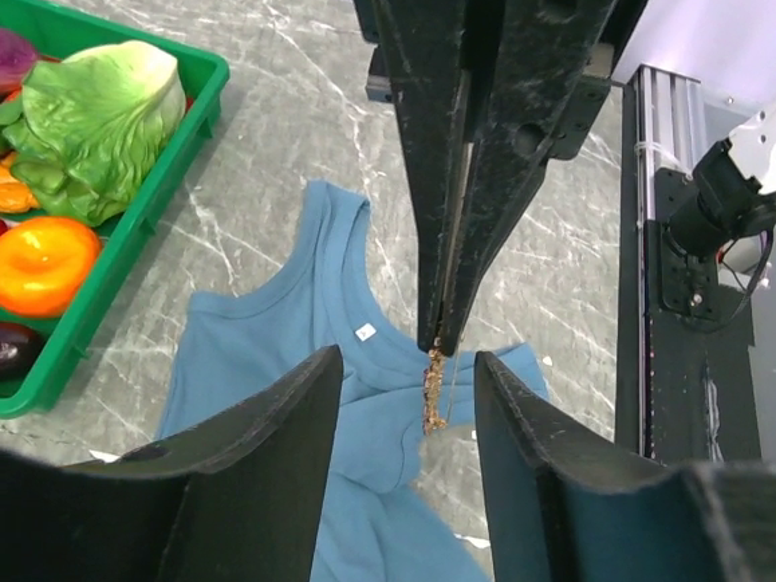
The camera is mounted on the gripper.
(1) Suppose you trimmed away the right half of the picture. Would most of the lettuce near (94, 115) remain?
(A) no (B) yes
Solution: (B) yes
(2) When the gripper slides sideways to push the lettuce, which side of the gripper trails, left or right, from the camera's view?
(A) right (B) left
Solution: (A) right
